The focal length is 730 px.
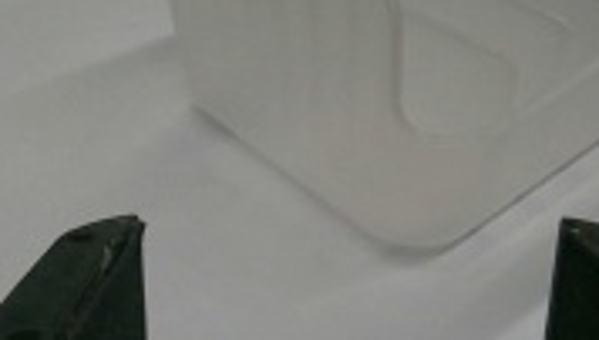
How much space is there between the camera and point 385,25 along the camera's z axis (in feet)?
0.588

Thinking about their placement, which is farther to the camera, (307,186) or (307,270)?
(307,186)

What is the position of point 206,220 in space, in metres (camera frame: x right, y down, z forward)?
(-0.031, 0.017, 0.243)

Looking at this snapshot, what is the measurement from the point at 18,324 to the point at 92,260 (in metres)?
0.015

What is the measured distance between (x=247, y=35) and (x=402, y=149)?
0.065 m

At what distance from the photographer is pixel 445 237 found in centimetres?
22.4

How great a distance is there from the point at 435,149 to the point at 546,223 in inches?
2.78

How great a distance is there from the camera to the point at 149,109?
293mm

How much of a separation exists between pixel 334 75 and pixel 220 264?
0.069 m

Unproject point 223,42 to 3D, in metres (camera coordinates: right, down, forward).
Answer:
(-0.025, -0.042, 0.244)

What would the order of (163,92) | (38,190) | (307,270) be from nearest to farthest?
(307,270) → (38,190) → (163,92)

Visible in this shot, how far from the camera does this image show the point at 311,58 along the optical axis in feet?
0.688

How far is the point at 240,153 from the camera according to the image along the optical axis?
0.888ft

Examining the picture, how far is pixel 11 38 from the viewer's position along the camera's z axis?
336mm

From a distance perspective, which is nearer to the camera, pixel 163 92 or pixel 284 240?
pixel 284 240

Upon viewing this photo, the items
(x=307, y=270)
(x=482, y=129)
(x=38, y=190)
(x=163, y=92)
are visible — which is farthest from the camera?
(x=163, y=92)

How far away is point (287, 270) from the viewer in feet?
0.739

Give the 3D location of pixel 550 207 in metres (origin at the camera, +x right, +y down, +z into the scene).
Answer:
(0.085, 0.013, 0.249)

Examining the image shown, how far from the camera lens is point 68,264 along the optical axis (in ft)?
0.281

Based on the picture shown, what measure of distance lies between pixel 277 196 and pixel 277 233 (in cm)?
1.8

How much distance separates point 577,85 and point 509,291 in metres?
0.064

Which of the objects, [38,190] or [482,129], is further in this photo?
[38,190]

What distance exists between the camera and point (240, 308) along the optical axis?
0.702 ft
